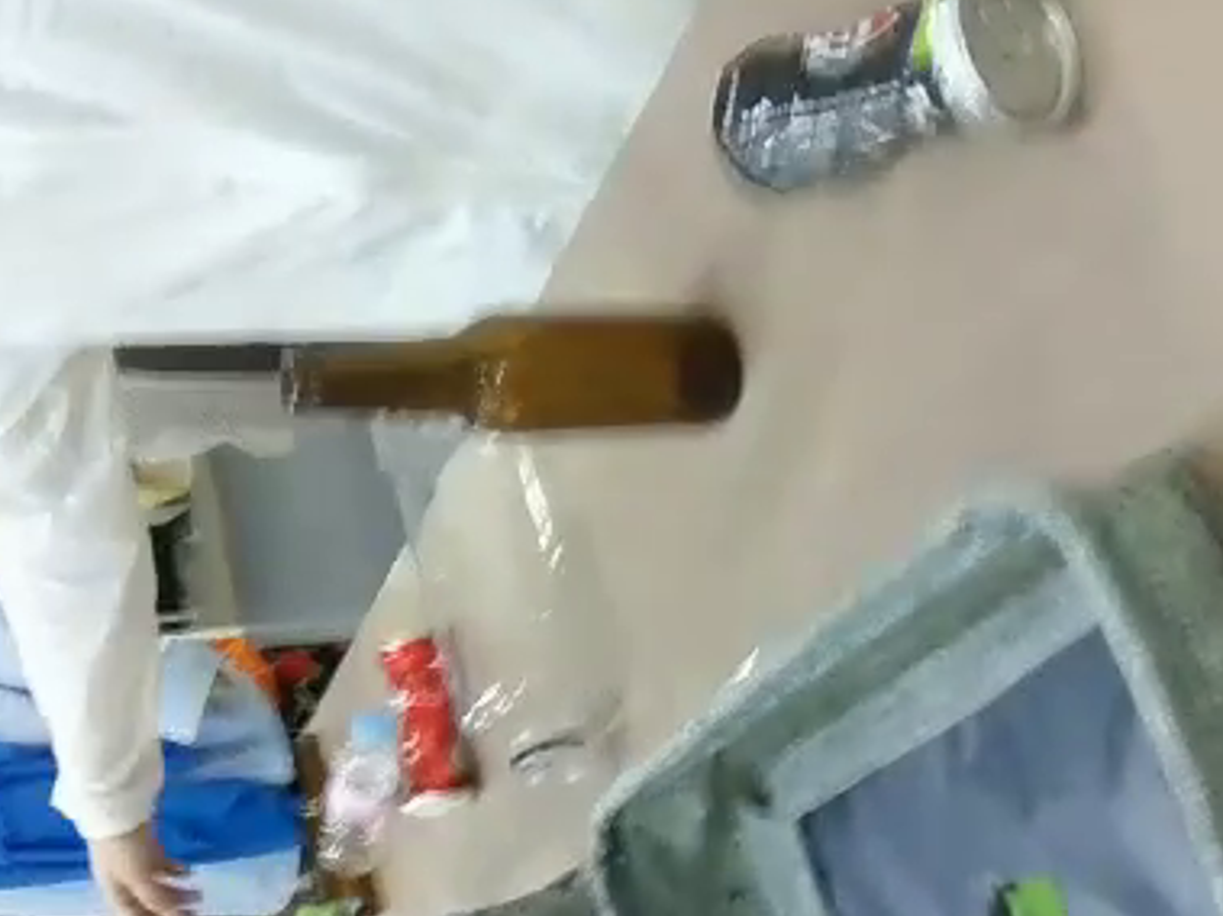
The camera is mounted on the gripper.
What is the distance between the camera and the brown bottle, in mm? 442
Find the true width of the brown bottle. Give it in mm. 44
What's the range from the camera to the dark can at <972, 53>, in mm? 300
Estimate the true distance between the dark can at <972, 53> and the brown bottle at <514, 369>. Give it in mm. 214
